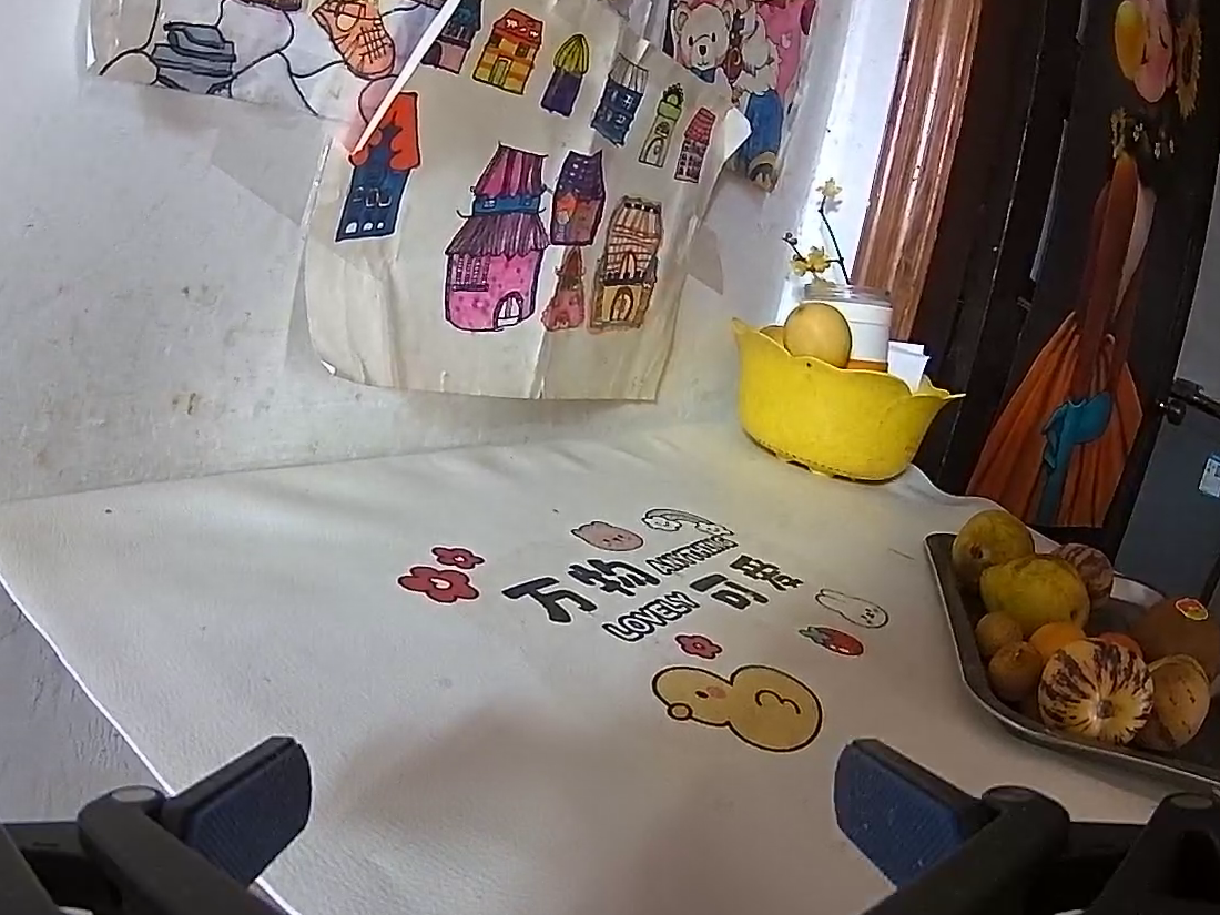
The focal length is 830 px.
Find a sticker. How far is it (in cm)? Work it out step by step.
Position in the image: (771, 710)
Opposite edges: (659, 672), (820, 726)
Size in pixels = √((820 − 659)² + (726 − 672)²) = 170 px
Real size ≈ 6.3 cm
Distance from the camera = focal length × real size ÷ size in pixels = 830 × 6.3 ÷ 170 = 30.8 cm
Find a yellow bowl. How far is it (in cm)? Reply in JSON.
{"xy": [832, 420], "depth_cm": 63.9}
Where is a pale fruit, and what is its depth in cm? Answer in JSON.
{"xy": [820, 335], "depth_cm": 60.6}
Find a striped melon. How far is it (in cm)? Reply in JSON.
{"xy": [1097, 695], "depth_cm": 28.6}
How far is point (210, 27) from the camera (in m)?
0.267
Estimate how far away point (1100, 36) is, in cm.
83.8
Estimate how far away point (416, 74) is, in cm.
35.4
